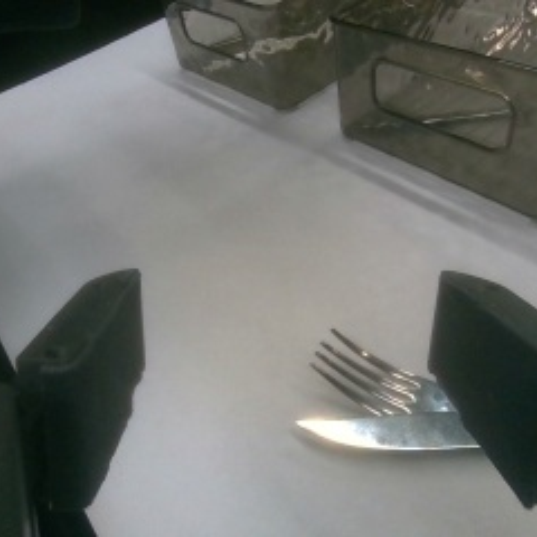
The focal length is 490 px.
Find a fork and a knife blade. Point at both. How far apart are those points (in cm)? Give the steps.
Fork: at (388, 390), depth: about 19.8 cm
Knife blade: at (426, 430), depth: about 18.1 cm
Difference across the image: about 1.4 cm
Depth difference = 19.8 - 18.1 = 1.7 cm
Total distance = sqrt(difference across the image^2 + depth difference^2) = sqrt(1.4^2 + 1.7^2) = 2.2 cm
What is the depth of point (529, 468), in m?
0.073
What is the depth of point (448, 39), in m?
0.351
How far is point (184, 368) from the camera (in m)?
0.225
